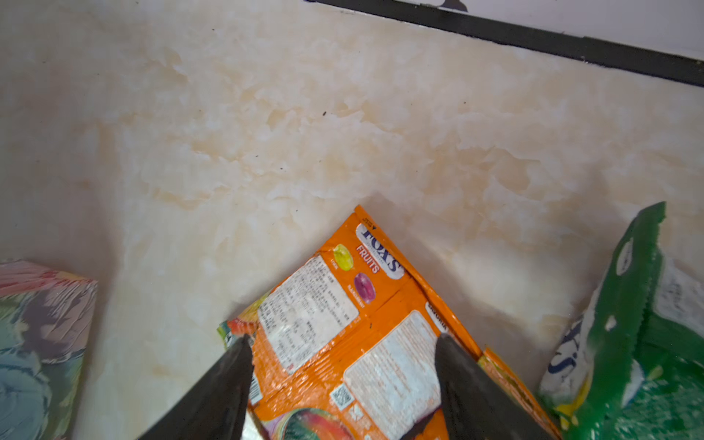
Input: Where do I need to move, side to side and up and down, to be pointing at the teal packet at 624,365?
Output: right 13.8 cm and down 2.9 cm
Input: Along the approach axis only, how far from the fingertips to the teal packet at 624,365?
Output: around 1.1 cm
